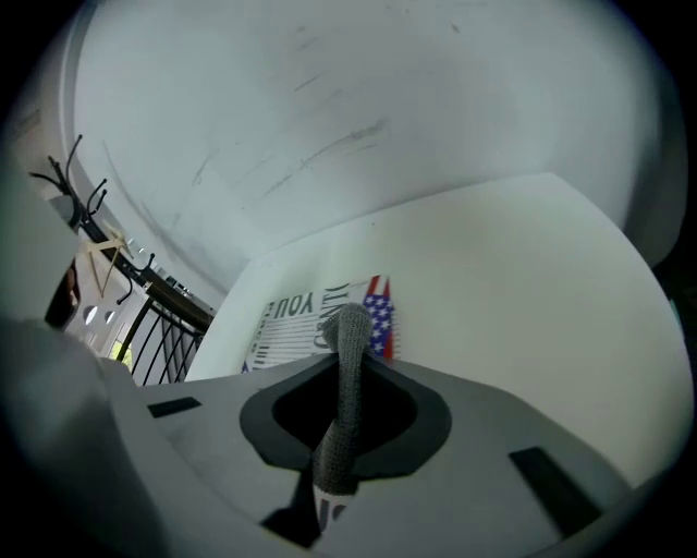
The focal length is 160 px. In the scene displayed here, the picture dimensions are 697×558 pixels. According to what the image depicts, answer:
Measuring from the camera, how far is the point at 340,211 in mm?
319

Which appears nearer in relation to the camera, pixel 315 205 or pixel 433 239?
pixel 433 239

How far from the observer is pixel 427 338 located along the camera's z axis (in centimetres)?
12.8

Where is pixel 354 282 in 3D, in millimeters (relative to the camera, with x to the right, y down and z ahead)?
(5, 6, 161)

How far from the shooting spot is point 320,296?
6.72 inches

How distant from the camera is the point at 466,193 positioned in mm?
217

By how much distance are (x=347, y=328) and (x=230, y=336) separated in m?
0.298

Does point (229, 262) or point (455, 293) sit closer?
point (455, 293)

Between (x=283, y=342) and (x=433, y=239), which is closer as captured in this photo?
(x=283, y=342)

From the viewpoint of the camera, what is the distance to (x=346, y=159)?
0.797 ft

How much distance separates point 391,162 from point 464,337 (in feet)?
0.872

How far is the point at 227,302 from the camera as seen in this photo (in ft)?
1.257

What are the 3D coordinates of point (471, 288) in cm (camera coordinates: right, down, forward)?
(11.3, 1.1, 13.4)

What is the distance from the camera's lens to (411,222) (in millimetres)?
234

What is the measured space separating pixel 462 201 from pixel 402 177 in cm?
10.5

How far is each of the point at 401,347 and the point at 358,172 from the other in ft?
0.890

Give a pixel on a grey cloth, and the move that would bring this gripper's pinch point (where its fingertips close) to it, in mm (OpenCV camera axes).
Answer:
(345, 381), offset (5, 10, -18)

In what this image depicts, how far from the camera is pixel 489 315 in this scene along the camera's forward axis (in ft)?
0.365
